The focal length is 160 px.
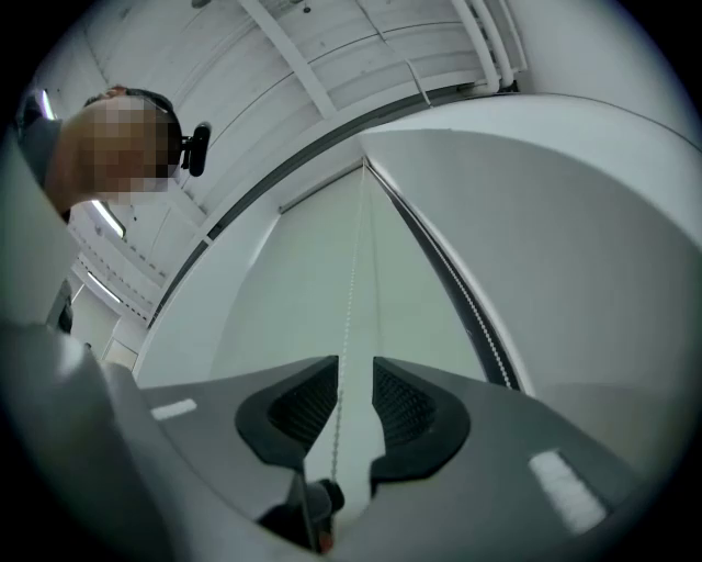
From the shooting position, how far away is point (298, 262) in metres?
0.554

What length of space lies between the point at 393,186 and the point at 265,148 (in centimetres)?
120.6

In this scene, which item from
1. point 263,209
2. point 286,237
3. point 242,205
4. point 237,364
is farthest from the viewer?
point 242,205

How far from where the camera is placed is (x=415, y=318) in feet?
0.868

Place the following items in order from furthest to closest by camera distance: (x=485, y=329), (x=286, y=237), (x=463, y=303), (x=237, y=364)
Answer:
(x=286, y=237), (x=237, y=364), (x=463, y=303), (x=485, y=329)

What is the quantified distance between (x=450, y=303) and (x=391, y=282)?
12.2 centimetres

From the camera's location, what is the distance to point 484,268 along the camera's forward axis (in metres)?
0.160

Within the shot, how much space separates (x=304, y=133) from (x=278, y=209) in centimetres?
56.8

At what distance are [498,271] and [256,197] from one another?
158.1 centimetres

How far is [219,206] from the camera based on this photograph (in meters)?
1.147

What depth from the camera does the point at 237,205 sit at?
47.14 inches

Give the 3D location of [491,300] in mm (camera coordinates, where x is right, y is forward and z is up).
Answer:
(160, 164, -25)

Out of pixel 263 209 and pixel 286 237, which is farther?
pixel 263 209

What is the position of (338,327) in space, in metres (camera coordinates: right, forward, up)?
(-0.037, 0.323, -0.097)

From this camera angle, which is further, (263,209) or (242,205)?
(242,205)

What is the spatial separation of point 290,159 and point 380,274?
3.966 feet

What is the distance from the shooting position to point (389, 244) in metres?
0.404

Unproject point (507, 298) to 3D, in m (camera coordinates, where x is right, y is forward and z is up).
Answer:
(0.146, 0.128, -0.018)

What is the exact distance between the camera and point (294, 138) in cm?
89.2

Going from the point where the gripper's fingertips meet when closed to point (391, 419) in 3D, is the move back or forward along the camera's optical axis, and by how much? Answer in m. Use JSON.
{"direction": "back", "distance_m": 0.028}

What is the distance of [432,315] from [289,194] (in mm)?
1235

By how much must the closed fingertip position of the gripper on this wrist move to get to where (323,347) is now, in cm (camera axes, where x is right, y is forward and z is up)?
(-6.0, 20.3, -8.1)

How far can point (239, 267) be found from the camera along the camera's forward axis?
68.5cm

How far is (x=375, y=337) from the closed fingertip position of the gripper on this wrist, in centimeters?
18.1

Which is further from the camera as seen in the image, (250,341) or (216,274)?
(216,274)

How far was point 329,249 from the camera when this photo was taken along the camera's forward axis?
0.511 meters

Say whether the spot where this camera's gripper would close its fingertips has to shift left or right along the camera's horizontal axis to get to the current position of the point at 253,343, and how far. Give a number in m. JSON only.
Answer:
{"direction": "left", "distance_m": 0.287}
